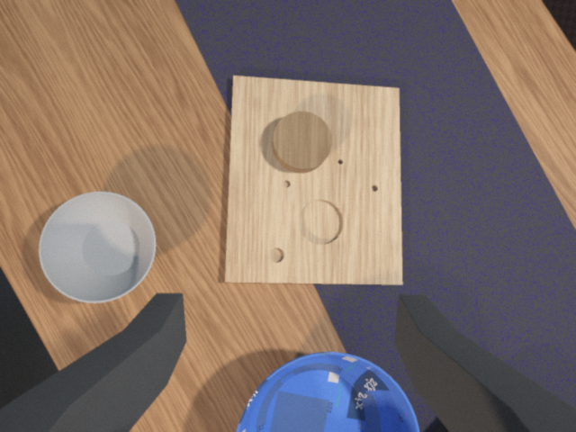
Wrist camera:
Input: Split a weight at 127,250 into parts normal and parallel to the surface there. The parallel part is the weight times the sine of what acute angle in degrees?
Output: 0
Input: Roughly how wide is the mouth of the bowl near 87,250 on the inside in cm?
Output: 8.5
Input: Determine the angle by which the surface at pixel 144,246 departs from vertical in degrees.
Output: 38
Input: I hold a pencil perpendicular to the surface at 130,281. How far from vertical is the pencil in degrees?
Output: 58
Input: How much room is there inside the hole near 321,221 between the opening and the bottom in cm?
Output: 0.5
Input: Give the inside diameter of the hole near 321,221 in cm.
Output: 4.2
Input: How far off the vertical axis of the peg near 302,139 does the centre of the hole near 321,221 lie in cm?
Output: 7.5
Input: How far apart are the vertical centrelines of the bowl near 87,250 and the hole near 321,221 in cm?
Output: 18.6
